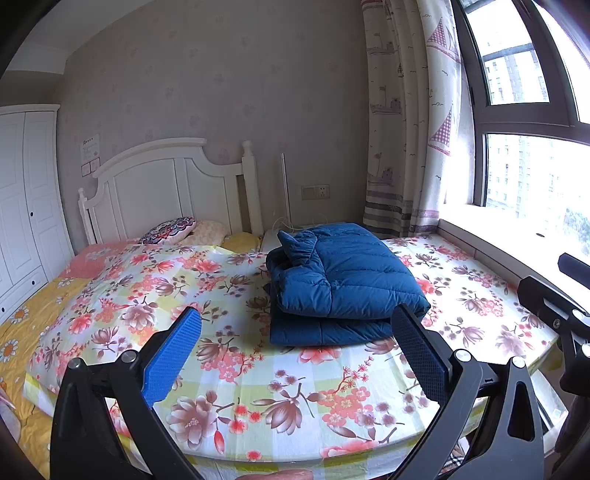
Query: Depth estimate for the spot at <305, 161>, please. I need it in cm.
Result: 132.3
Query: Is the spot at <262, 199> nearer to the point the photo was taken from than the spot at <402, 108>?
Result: No.
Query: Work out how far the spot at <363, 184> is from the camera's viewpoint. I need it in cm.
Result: 138.9
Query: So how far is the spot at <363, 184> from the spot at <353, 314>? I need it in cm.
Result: 122.9
